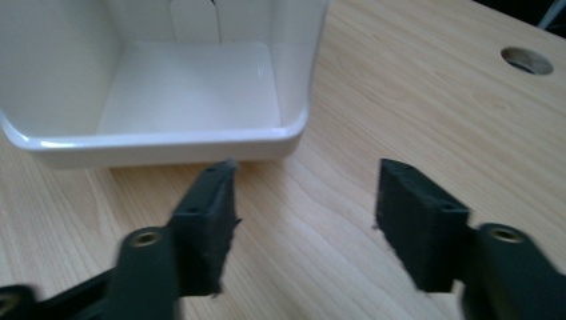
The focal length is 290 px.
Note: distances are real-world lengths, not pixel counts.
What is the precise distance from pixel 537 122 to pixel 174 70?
0.310 meters

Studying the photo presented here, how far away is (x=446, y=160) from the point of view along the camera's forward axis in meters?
0.210

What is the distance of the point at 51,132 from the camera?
15.6cm

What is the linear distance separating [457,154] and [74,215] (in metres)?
0.256

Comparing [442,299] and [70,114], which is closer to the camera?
[442,299]

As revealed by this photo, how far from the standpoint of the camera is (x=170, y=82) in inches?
9.22

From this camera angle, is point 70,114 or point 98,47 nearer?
point 70,114

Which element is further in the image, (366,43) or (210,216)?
(366,43)

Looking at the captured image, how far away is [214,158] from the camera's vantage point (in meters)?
0.144

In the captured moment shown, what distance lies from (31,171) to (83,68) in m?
0.073

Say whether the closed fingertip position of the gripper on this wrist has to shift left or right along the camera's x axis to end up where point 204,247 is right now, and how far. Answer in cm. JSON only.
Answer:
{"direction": "left", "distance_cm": 2.8}

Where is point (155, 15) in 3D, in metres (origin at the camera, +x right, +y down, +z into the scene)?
(-0.108, -0.123, 0.246)

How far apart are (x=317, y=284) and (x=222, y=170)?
3.68 inches

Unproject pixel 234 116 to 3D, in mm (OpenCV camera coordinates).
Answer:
(-36, -32, 218)

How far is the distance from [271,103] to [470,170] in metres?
0.154

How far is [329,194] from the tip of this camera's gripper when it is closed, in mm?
78

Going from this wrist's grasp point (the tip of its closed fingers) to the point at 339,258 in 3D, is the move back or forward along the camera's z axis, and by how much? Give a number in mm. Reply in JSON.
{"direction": "forward", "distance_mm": 49}

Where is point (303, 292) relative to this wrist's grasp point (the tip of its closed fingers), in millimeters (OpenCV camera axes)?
(2, 62, 36)

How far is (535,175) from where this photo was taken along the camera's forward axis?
209 mm

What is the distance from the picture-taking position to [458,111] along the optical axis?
24.4 centimetres

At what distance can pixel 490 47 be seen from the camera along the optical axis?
0.312 m

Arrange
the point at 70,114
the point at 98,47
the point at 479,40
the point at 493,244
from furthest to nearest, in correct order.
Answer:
1. the point at 479,40
2. the point at 98,47
3. the point at 70,114
4. the point at 493,244

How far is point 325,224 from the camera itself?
6.78 inches

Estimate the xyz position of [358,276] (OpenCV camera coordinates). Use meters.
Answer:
(0.041, 0.063, 0.156)

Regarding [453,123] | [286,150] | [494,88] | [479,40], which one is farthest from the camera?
[479,40]

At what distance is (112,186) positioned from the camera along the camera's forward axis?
177 mm

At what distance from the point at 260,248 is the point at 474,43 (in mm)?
322
